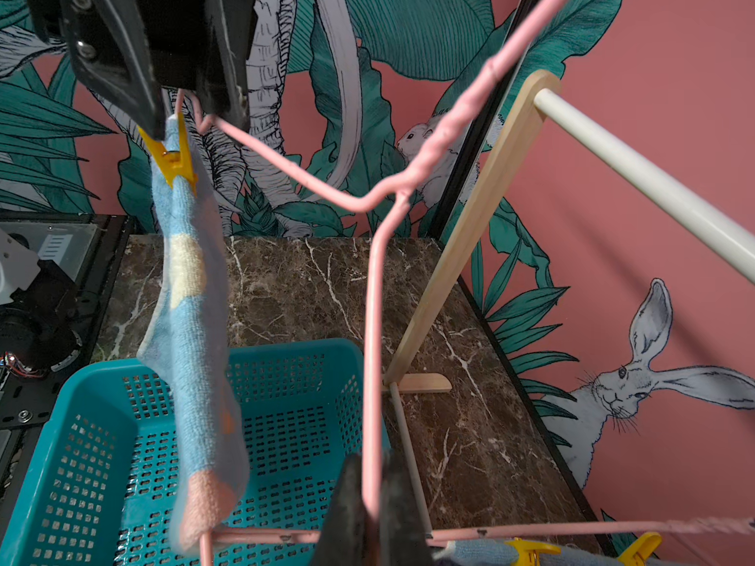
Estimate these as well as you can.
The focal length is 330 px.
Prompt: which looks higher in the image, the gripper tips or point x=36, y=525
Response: the gripper tips

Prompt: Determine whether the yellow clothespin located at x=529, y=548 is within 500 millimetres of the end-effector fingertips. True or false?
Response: true

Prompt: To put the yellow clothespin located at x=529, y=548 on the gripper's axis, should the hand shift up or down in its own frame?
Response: down

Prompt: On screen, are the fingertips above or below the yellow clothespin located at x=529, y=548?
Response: above

